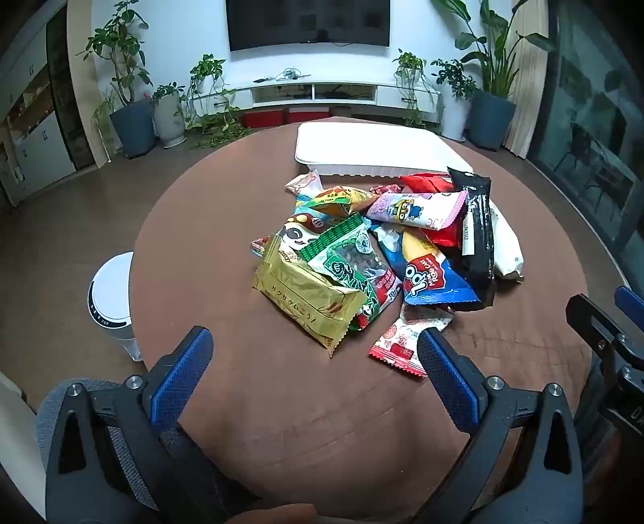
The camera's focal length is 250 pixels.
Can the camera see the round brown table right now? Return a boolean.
True
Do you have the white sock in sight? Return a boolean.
False
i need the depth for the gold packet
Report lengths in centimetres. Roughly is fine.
19 centimeters.
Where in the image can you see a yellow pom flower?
Yellow pom flower not visible.
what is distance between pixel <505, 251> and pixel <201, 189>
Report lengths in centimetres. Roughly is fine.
42 centimeters.
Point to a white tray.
<374, 149>
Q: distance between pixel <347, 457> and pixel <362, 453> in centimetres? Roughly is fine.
1 centimeter.
